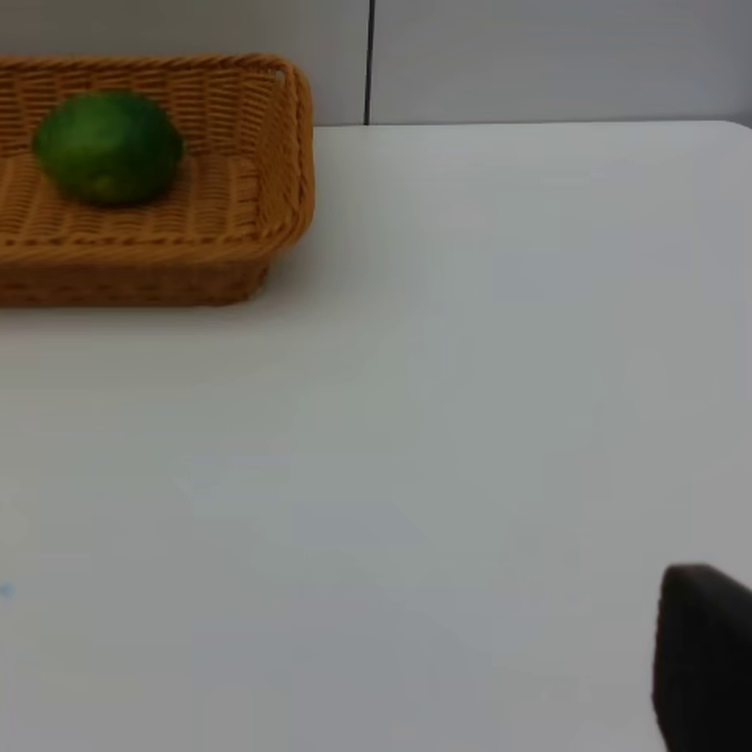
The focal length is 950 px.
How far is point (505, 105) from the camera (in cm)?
68.4
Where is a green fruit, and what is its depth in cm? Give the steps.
Position in the image: (108, 148)
Edge pixels: (33, 148), (182, 148)
Apparent span = 182 - 33 = 149 px
Real span ≈ 9.1 cm
Depth = focal length * real span / apparent span = 950 * 9.1 / 149 = 58.0 cm
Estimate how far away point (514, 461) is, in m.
0.485
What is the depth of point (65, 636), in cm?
41.7
